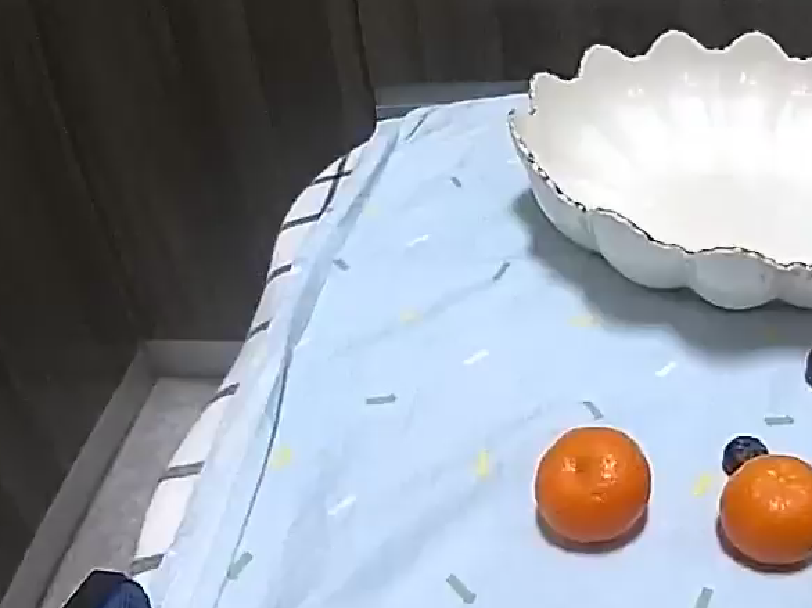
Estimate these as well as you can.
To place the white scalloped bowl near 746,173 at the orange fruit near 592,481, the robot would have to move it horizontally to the left in the image.
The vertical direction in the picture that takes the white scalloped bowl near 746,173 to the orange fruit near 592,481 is down.
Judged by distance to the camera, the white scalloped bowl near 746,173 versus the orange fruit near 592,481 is farther.
